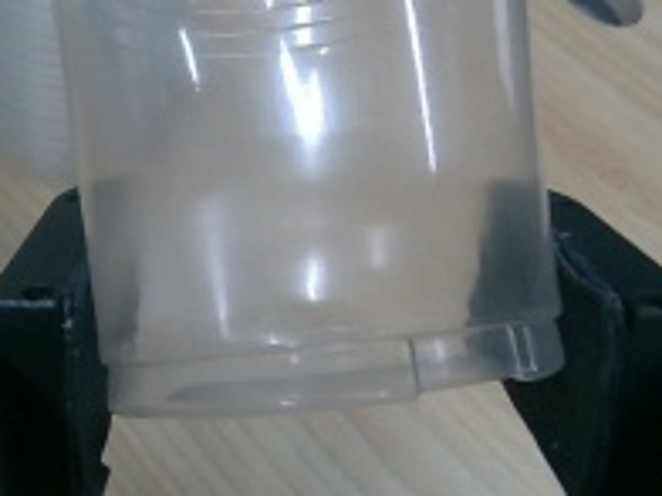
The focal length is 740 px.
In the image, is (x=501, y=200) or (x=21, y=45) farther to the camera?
(x=21, y=45)

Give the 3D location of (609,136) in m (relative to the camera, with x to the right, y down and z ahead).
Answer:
(0.123, -0.051, 0.344)

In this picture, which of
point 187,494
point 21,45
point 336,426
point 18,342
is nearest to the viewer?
point 18,342

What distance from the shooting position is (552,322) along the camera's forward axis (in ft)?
0.27

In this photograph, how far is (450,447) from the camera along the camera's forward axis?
0.813 ft

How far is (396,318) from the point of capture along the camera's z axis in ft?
0.24

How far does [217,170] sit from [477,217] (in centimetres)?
2.7

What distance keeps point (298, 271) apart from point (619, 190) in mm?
286

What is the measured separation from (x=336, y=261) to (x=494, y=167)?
2.0 centimetres

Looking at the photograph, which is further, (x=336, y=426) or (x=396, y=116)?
(x=336, y=426)

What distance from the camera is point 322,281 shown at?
0.07 meters

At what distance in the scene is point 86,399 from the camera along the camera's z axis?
0.239 ft

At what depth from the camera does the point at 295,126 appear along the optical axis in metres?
0.07

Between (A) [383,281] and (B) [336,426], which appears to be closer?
(A) [383,281]

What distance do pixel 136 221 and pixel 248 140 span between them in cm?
1.4

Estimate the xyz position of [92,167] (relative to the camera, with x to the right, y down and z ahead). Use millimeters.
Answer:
(-25, -9, 75)

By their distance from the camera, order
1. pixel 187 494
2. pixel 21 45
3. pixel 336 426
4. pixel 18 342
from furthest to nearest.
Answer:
pixel 336 426
pixel 187 494
pixel 21 45
pixel 18 342

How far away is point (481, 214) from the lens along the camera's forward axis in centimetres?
7.7

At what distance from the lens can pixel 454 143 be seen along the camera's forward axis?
0.08 m

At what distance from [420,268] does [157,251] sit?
0.087 feet

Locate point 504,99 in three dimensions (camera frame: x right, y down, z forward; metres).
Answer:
(0.018, -0.016, 0.079)

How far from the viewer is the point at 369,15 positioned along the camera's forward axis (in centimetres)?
7.2

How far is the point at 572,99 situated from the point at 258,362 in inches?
12.19
